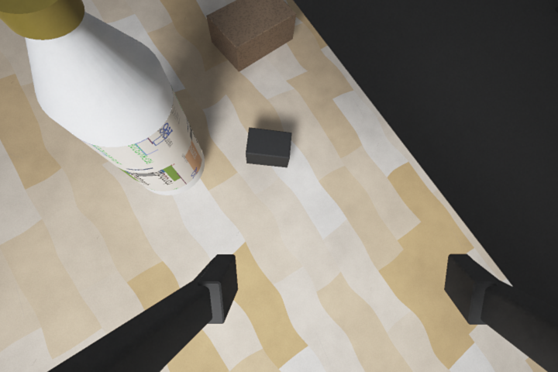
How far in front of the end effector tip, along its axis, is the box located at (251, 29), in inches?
9.7 in
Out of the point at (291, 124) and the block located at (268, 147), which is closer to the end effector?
the block located at (268, 147)
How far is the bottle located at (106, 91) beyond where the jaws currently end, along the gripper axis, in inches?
2.1 in
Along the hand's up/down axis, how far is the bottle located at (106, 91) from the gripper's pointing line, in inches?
up 2.7 in
